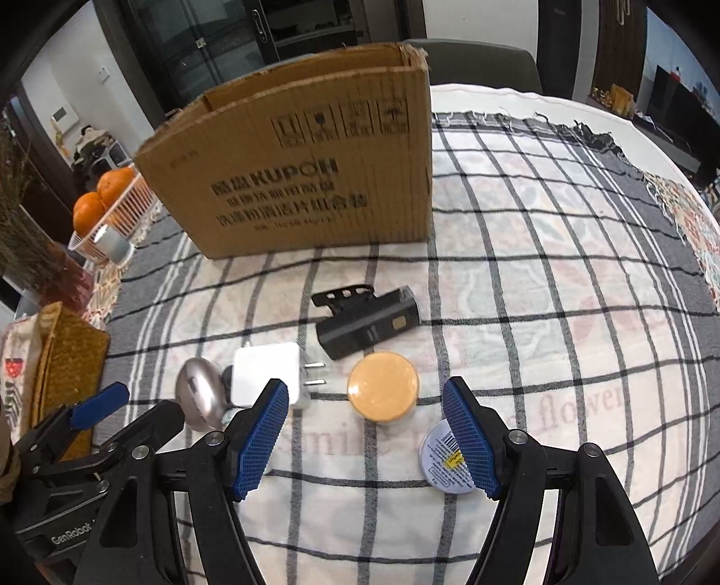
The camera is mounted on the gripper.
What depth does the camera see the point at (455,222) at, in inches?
9.5 in.

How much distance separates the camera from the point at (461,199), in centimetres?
25.5 cm.

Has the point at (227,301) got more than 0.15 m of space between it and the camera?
Yes.

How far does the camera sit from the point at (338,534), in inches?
5.5 in.

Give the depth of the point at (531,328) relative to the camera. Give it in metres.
0.184 m.

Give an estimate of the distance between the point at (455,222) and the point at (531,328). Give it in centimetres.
11.9 cm.

